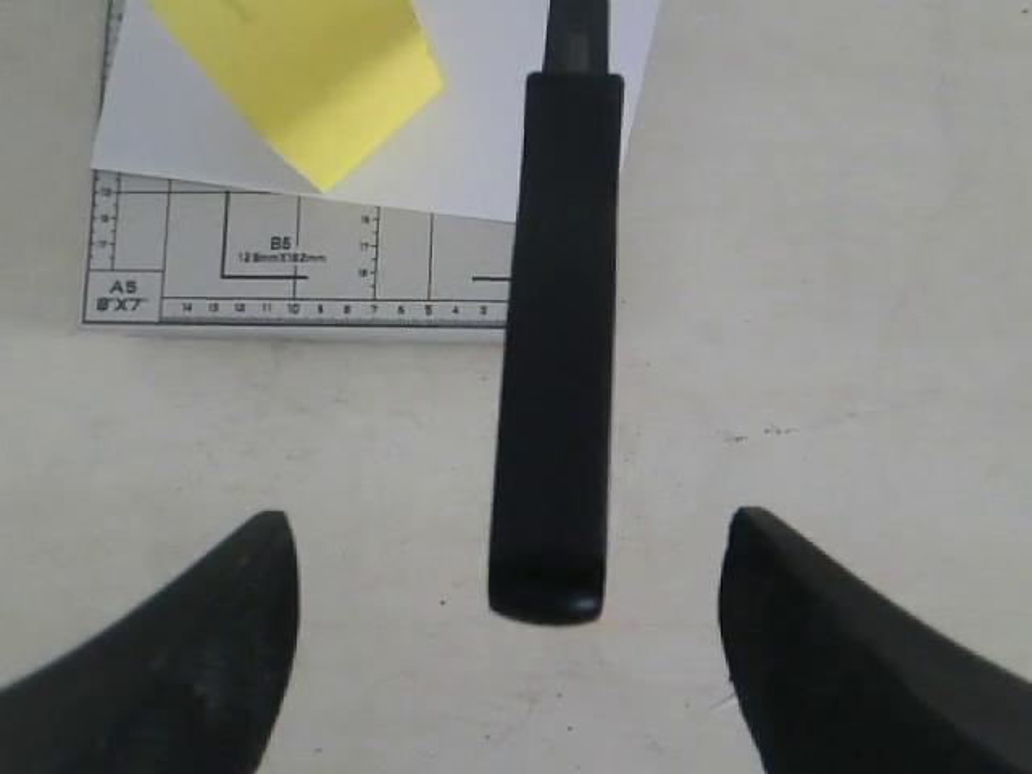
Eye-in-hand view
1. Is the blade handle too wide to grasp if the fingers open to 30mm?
no
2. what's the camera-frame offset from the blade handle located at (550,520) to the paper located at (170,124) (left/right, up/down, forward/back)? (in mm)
left: 138mm, up: 113mm, forward: 187mm
